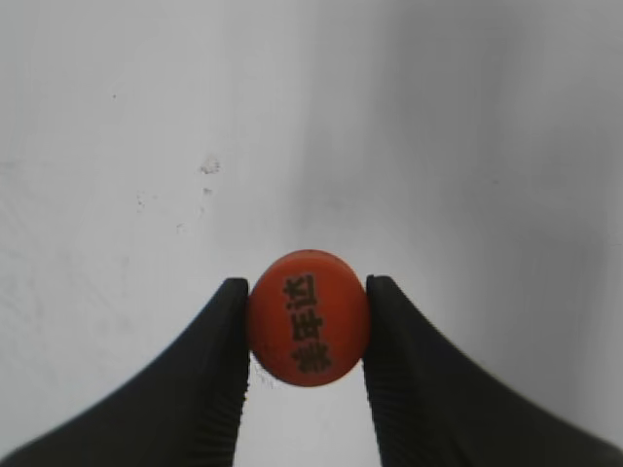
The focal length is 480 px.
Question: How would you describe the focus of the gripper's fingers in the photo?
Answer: Soft and somewhat blurred

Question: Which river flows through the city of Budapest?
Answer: The Danube flows through Budapest.

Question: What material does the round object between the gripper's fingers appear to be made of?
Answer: Plastic, by appearance

Question: depth of the spot at pixel 316,286
I need it in centimetres.
Answer: The distance between the lens and the spot at pixel 316,286 is 10.3 cm.

Question: So which is further, the spot at pixel 217,361 or the white table at 147,145?
Answer: Of the spot at pixel 217,361 and the white table at 147,145, the more distant from the viewpoint is the white table at 147,145.

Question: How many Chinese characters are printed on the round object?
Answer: There are three Chinese characters printed on it.

Question: How far into the scene is the orange cap at 309,317, counting from the camera (centimetres)?
Answer: Judging by eye, the orange cap at 309,317 is 10.1 cm from the camera.

Question: In three-dimensional space, how far apart are the white table at 147,145 and the orange cap at 309,317 (centimetres)?
Answer: Measured in 3D, the distance from the white table at 147,145 to the orange cap at 309,317 is 11.4 cm.

